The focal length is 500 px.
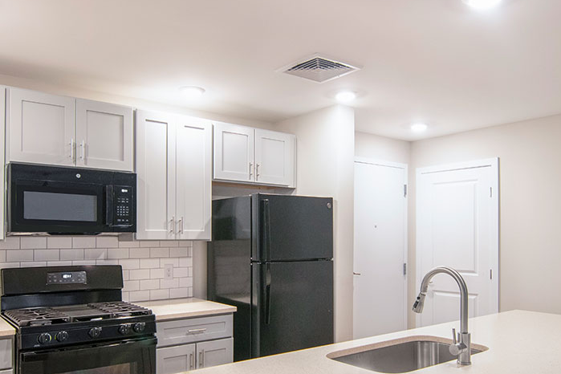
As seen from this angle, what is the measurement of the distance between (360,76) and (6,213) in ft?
7.39

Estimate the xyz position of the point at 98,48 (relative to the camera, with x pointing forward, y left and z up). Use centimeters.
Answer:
(276, 98, 73)

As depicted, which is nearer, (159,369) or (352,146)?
(159,369)

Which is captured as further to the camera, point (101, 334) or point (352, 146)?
point (352, 146)

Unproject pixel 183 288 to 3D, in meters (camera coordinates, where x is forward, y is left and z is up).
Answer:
(3.81, 0.76, -0.80)

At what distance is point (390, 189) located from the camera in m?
4.98

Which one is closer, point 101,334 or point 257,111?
point 101,334

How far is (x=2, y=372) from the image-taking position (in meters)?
2.48

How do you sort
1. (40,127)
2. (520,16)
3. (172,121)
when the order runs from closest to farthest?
(520,16) → (40,127) → (172,121)

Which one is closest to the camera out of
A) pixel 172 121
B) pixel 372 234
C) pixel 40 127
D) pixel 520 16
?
pixel 520 16

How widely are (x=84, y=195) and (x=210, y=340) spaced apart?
1.24 metres

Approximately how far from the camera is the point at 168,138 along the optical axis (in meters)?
3.51

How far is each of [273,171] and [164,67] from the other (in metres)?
1.31

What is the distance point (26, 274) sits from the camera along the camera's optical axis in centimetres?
305

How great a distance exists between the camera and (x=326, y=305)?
3.65 metres

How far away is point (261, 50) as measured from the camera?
276cm

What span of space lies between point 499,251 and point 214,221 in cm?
256

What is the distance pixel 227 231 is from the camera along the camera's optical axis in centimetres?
366

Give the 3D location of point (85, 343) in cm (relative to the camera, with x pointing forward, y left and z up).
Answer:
(266, 107, -86)

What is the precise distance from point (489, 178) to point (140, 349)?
11.0 feet

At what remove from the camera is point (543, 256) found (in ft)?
13.5

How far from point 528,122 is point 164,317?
3.40 meters

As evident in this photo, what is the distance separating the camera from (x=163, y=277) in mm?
3712
